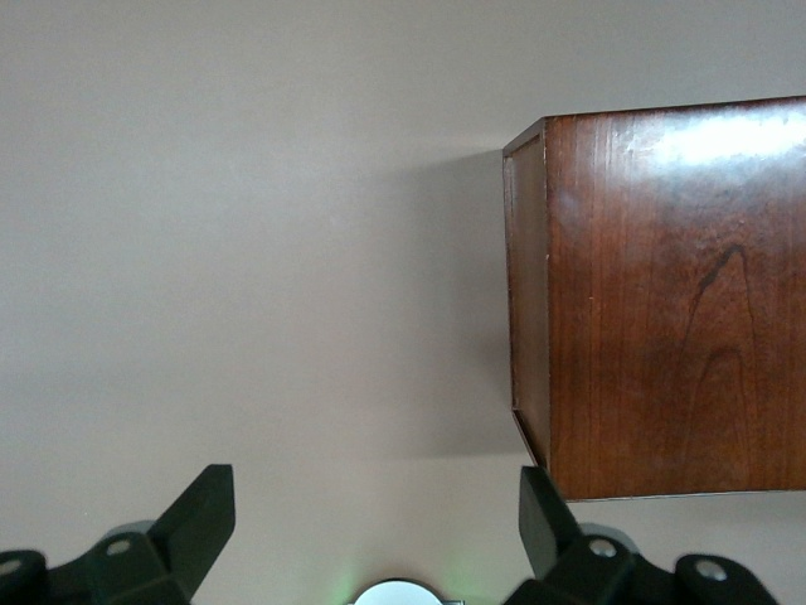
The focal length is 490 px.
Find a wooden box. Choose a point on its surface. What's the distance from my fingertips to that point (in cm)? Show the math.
Where the fingertips would meet: at (376, 492), depth: about 16.4 cm
Wooden box: at (656, 221), depth: about 40.2 cm
Forward = object depth - fingertip depth = 40.2 - 16.4 = 23.8 cm
Right of the fingertips: about 21.7 cm
Down from the fingertips: about -13.4 cm
Total distance = sqrt(forward^2 + right^2 + down^2) = sqrt(23.8^2 + 21.7^2 + (-13.4)^2) = 34.9 cm
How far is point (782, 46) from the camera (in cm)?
56.6
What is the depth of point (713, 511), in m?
0.68
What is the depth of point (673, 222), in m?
0.40
